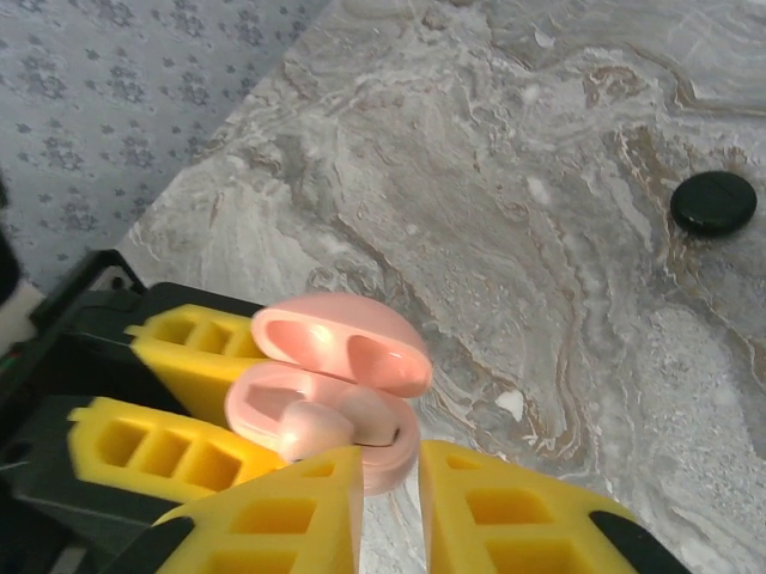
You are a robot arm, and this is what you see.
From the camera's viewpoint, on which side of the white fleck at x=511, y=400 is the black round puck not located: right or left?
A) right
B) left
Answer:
B) left
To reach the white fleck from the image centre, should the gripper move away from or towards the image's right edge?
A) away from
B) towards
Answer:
B) towards
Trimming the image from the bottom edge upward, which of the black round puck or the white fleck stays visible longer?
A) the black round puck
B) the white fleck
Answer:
A) the black round puck
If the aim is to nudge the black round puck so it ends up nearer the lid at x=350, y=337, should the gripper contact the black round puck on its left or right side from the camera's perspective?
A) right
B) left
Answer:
A) right
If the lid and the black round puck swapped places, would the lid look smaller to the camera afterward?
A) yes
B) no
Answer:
A) yes
